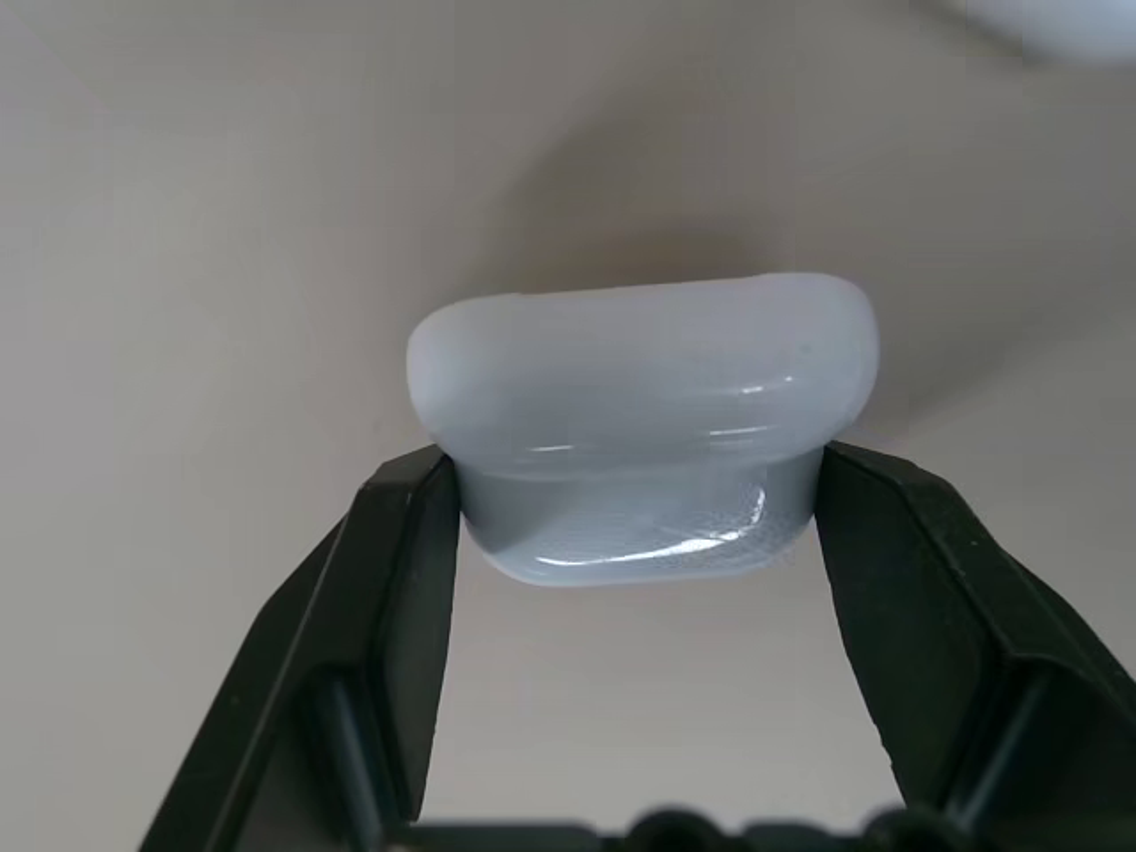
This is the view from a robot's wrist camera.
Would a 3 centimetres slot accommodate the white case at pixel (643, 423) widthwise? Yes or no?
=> no
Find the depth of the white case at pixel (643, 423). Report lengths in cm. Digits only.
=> 8.0
